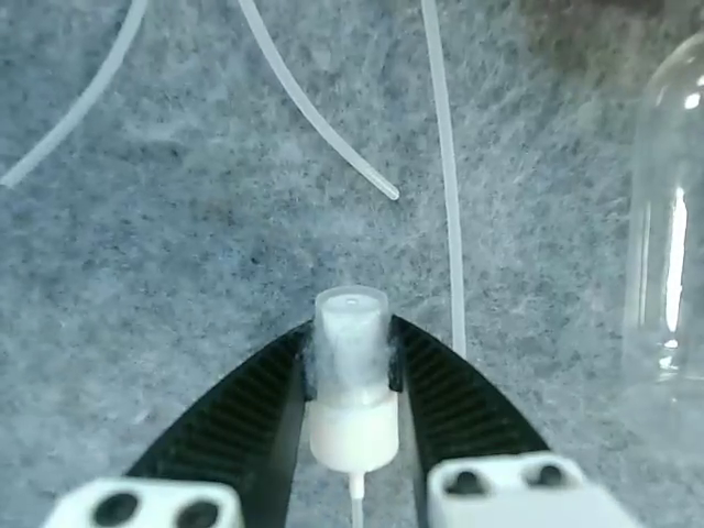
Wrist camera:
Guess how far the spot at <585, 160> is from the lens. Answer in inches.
5.1 in.
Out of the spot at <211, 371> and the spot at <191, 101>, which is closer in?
The spot at <191, 101>.
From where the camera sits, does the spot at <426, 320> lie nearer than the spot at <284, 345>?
No.
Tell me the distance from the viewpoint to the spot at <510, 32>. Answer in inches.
4.7 in.
